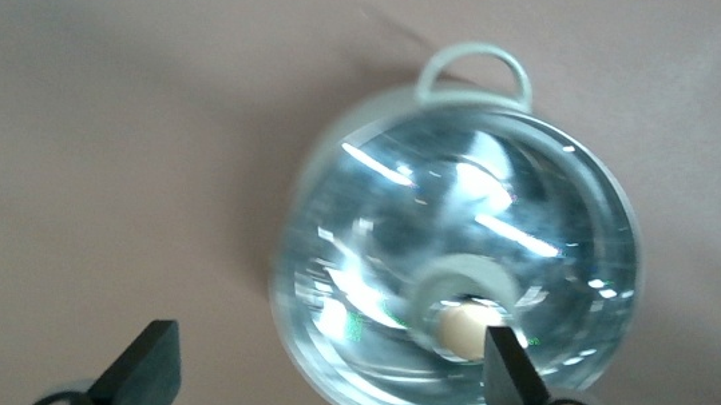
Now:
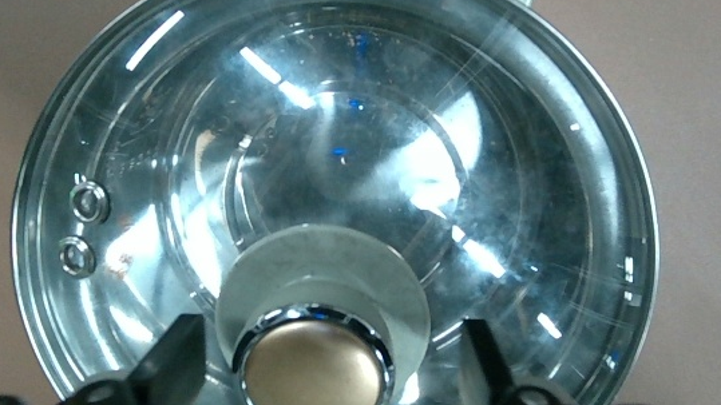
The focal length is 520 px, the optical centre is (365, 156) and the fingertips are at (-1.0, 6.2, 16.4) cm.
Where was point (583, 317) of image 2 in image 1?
[605, 268]
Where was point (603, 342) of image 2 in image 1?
[622, 280]
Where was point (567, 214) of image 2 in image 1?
[578, 217]
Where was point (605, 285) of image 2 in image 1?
[612, 244]
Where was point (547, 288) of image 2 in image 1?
[582, 263]
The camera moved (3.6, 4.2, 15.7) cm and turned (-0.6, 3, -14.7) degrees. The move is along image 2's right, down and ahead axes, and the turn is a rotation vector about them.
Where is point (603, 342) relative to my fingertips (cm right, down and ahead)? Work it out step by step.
Match in image 1: (622, 280)
Lens distortion: small
Corrected for the turn = (622, 280) rotated by (0.6, -3, 14.7) degrees = (551, 328)
Disparity in x = 551 − 603 = -52 px
Pixels from centre = 551 − 365 = 186 px
Depth = (focal length × move right − pixels from centre × move ahead) / disparity = (520 × 3.6 − 186 × 15.7) / (-52) = (1872 − 2920.2) / (-52) = -1048.2 / (-52) = 20.2 cm
Right of the camera ≈ 9.4 cm
Down from the camera ≈ 7.3 cm
Offset = (right, down, depth) − fingertips = (9.4, 7.3, 20.2) − (-1.0, 6.2, 16.4) = (10.4, 1.1, 3.8) cm
Between the fingers? no
